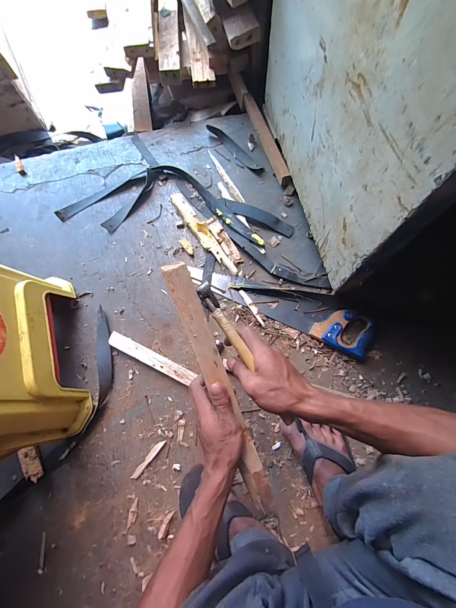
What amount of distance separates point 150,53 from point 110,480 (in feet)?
3.433

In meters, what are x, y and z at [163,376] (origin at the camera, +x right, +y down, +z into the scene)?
(-0.148, 0.164, 0.626)

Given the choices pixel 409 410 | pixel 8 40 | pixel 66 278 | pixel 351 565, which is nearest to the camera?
pixel 409 410

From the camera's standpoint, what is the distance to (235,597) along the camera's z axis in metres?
0.284

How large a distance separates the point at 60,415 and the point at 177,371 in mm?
240

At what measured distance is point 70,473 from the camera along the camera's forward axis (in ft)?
1.893

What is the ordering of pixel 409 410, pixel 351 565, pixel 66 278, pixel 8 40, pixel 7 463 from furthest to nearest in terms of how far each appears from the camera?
pixel 8 40 → pixel 66 278 → pixel 7 463 → pixel 351 565 → pixel 409 410

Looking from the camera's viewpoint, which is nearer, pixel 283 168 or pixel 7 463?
pixel 7 463

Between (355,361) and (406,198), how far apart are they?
0.399 m

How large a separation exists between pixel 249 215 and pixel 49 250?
0.530 m

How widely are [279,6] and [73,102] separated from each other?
844 mm

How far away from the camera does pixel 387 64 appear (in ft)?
1.059

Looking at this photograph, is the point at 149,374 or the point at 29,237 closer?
the point at 149,374

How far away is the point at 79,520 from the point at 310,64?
0.978 meters

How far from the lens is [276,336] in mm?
649

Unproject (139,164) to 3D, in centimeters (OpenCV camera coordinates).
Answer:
(-25.1, -39.4, 77.8)

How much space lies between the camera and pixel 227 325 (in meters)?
0.359

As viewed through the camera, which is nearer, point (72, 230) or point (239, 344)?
point (239, 344)

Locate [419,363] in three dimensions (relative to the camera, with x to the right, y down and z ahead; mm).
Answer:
(444, 138, 636)

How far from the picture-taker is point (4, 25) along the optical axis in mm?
984

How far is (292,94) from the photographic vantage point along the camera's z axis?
591 millimetres

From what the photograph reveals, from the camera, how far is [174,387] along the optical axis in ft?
2.036

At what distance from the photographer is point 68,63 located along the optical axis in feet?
3.613
